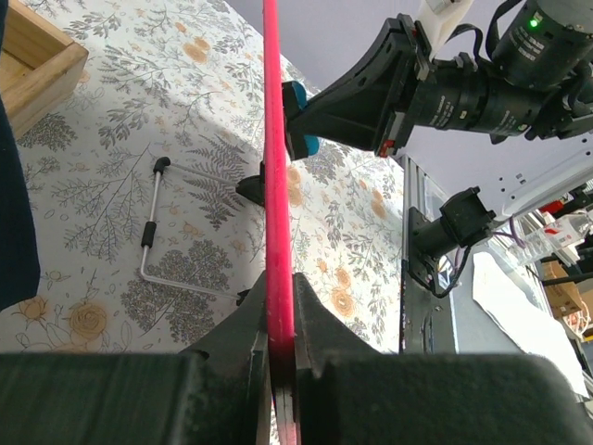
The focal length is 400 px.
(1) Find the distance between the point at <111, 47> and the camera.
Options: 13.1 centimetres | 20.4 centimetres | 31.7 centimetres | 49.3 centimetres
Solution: 49.3 centimetres
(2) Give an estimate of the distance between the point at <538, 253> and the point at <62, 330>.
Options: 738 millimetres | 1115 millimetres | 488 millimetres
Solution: 1115 millimetres
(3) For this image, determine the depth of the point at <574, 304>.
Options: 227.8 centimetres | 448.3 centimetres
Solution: 227.8 centimetres
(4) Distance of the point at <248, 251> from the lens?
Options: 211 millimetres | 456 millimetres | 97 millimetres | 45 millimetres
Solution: 456 millimetres
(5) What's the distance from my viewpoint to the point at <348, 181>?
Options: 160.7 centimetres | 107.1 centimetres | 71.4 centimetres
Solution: 71.4 centimetres
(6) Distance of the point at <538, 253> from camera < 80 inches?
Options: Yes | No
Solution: Yes
